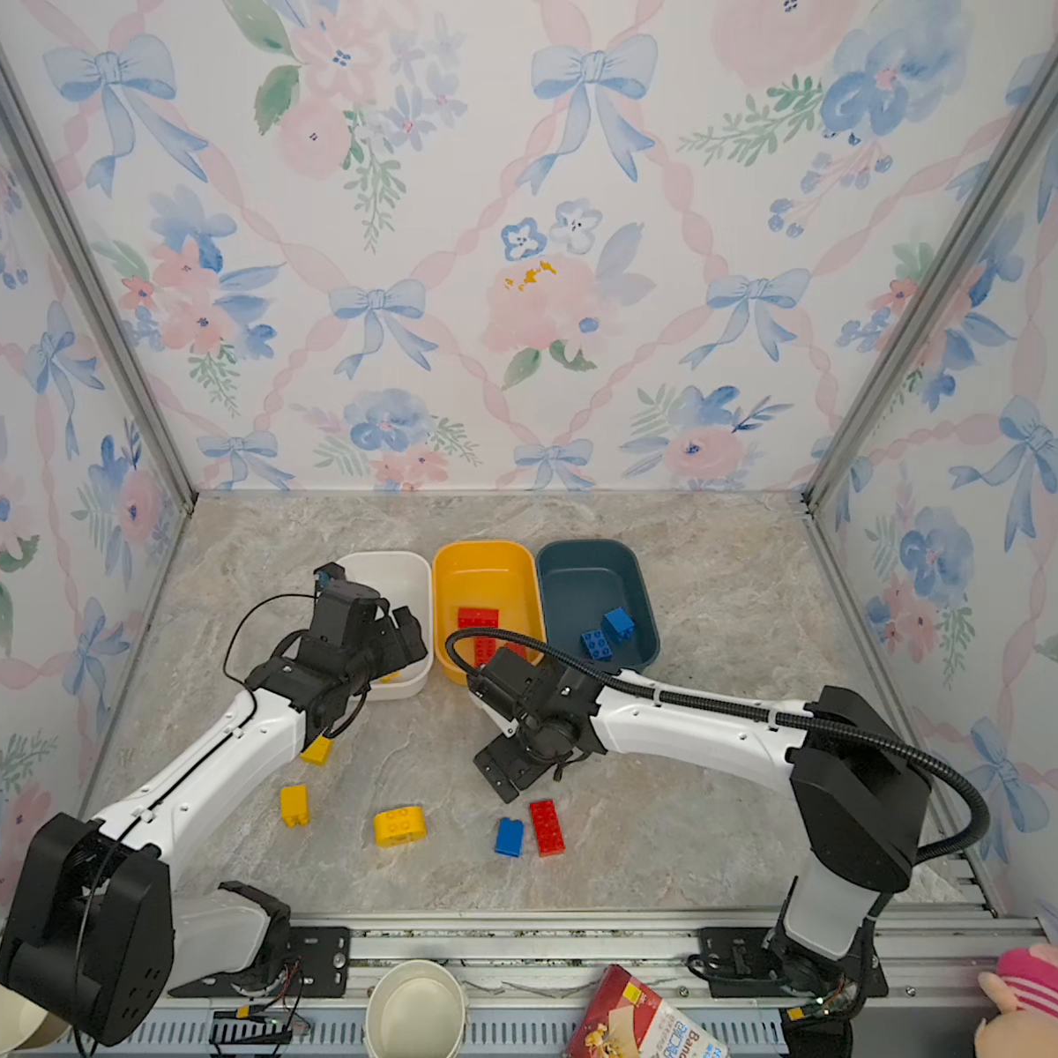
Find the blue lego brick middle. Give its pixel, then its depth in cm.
(620, 625), 101.9 cm
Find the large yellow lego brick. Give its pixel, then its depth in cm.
(399, 826), 82.1 cm
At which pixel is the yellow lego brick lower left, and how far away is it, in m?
(294, 801), 0.856 m
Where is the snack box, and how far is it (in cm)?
(620, 1016), 69.2 cm
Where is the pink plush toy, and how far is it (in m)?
(1054, 1008), 0.674 m
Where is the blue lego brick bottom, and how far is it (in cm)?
(509, 842), 83.6 cm
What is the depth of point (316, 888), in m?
0.809
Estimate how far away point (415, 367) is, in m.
1.064
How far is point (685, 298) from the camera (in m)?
0.975
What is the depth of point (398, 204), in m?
0.877
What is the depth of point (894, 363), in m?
1.012
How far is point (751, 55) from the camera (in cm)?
75.5
